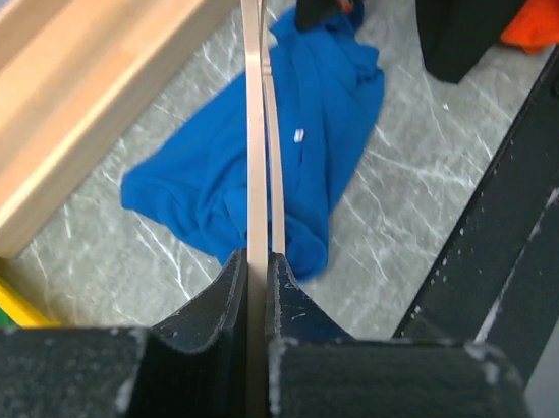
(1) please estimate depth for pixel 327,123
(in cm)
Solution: 43.9
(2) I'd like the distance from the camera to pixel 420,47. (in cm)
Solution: 49.6
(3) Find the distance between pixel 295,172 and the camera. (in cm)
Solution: 43.7
